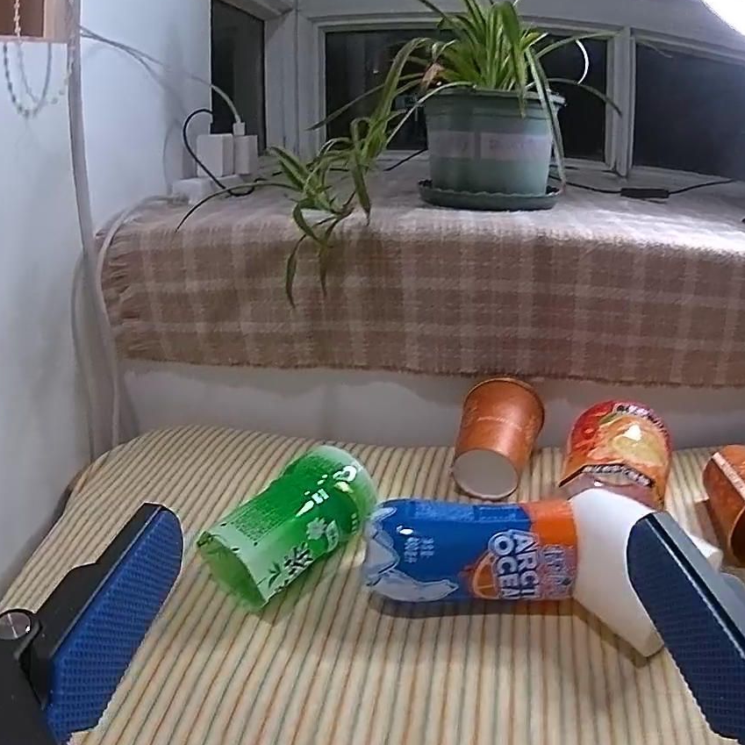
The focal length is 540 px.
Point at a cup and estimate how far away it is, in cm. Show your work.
Position in the image: (502, 412)
Edge pixels: (459, 429), (533, 447)
Apparent size = √((533 - 459)² + (447 - 429)²) = 76 px
Physical size ≈ 5.9 cm
Depth = focal length · physical size / apparent size = 540 · 5.9 / 76 = 41.9 cm
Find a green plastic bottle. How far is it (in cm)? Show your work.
Position in the image: (321, 500)
Edge pixels: (264, 490), (320, 561)
Apparent size = √((320 - 264)² + (561 - 490)²) = 90 px
Physical size ≈ 5.6 cm
Depth = focal length · physical size / apparent size = 540 · 5.6 / 90 = 33.6 cm
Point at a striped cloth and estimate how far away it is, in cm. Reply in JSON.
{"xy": [517, 741], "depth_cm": 22.1}
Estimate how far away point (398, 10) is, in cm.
95.8
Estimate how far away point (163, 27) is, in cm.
51.5
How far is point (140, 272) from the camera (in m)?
0.460
